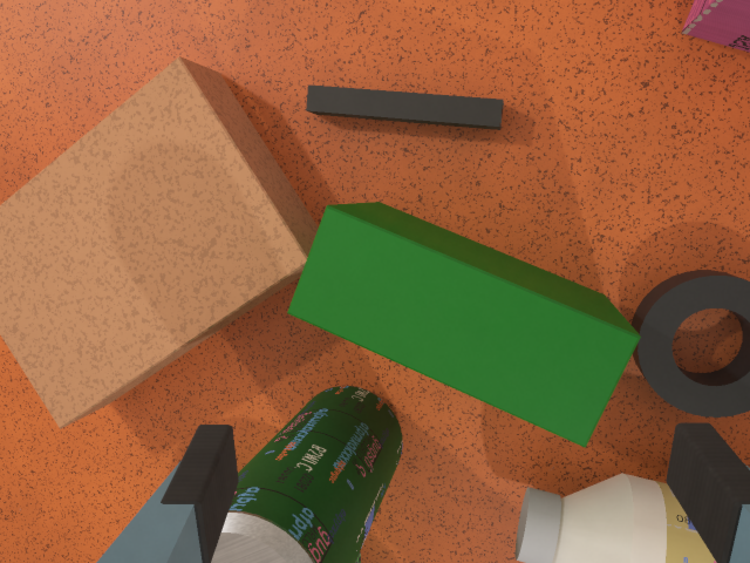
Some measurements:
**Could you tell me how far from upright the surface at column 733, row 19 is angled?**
roughly 0°

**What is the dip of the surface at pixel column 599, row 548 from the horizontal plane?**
roughly 41°

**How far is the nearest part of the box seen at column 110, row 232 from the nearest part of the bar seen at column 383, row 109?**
roughly 0.028 m

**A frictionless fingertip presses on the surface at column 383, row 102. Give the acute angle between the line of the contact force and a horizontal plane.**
roughly 90°

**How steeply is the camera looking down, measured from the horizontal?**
roughly 75°

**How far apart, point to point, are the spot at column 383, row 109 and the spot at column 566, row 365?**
roughly 0.137 m

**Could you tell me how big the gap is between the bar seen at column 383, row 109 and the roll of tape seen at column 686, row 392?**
roughly 0.095 m

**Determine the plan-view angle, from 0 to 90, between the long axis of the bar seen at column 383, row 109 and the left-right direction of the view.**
roughly 6°

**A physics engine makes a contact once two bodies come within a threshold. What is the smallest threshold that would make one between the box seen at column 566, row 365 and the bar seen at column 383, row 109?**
roughly 0.037 m

